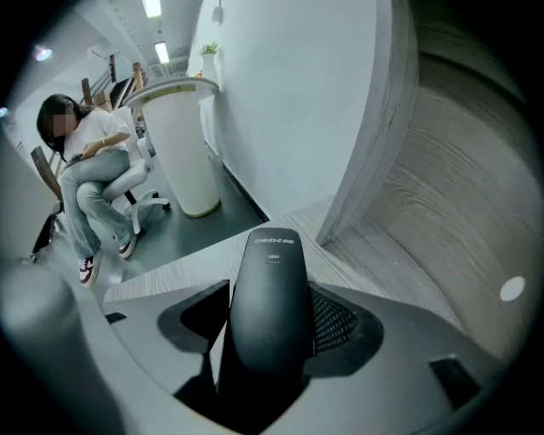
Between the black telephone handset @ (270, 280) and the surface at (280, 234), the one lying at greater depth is the surface at (280, 234).
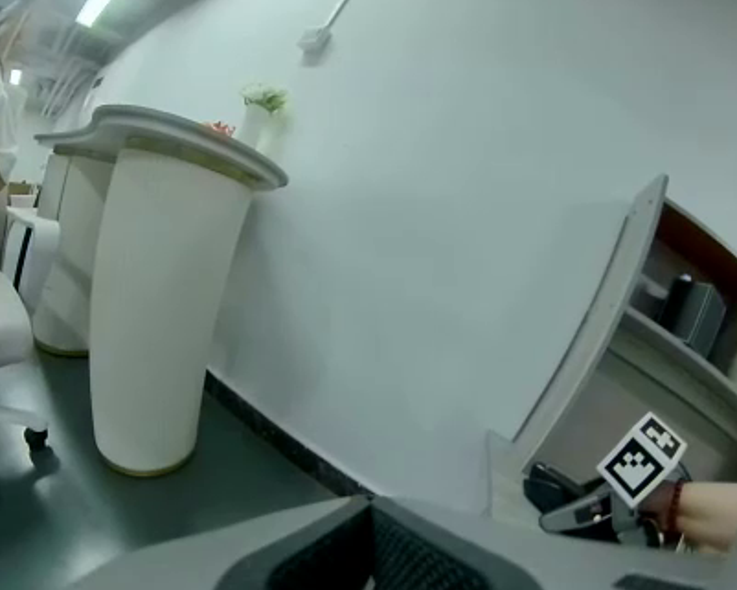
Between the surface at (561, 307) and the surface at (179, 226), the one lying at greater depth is the surface at (561, 307).
